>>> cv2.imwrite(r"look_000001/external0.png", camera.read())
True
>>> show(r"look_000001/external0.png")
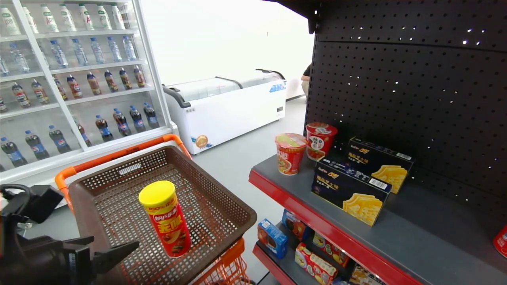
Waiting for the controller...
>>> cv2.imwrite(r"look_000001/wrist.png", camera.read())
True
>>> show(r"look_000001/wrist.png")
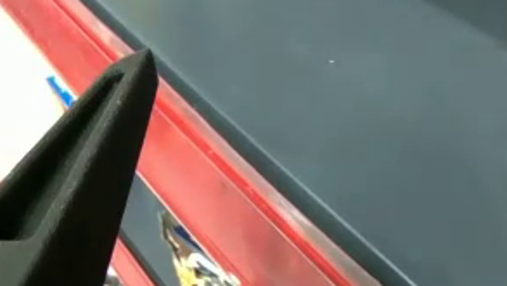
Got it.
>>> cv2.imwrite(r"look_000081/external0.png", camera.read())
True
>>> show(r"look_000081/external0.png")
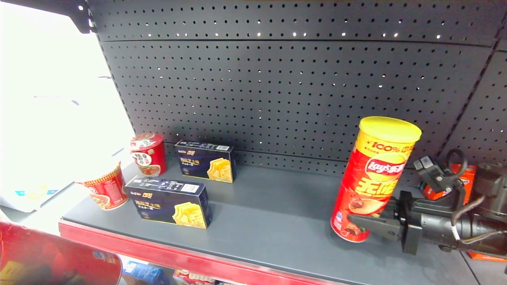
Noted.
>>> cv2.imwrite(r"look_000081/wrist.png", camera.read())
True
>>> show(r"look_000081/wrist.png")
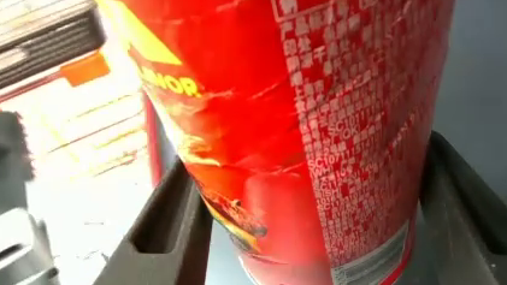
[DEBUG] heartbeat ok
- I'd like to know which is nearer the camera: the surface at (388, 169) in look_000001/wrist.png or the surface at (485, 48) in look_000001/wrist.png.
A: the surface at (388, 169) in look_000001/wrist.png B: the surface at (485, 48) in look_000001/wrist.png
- A
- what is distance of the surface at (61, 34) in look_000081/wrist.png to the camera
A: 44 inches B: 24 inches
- B
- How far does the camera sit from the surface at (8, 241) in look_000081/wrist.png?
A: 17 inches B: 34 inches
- A
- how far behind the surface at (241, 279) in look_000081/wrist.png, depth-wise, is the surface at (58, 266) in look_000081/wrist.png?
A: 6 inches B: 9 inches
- B
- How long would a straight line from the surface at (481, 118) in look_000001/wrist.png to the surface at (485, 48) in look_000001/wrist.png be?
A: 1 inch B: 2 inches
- B
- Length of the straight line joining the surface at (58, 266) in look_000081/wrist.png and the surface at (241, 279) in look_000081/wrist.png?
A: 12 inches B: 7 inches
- A
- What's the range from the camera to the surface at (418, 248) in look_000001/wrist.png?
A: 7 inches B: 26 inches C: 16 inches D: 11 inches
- A
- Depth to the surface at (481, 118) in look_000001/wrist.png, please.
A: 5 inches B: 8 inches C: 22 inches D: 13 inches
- B
